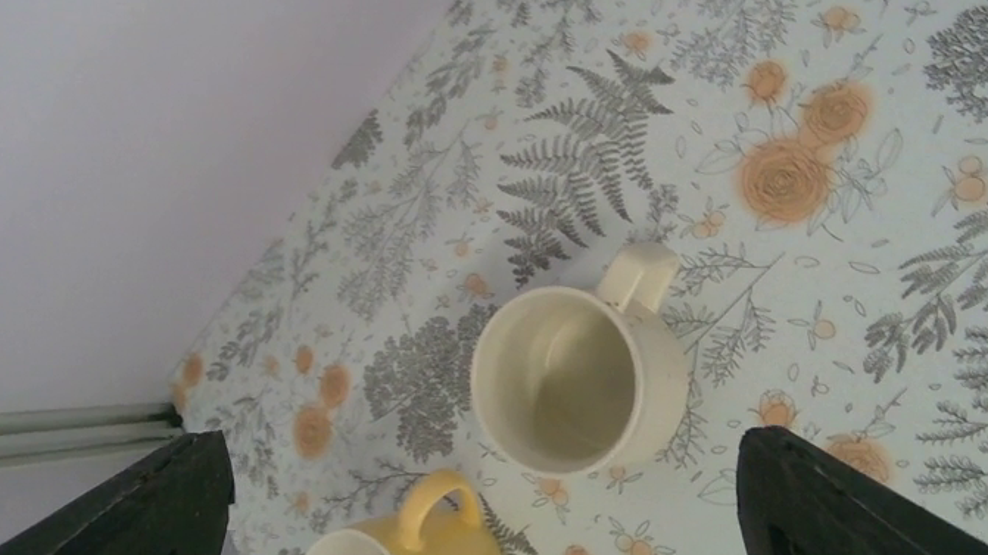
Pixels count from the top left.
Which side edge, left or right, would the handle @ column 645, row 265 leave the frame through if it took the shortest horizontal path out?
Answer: Right
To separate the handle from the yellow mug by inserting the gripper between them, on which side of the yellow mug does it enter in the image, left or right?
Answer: Right
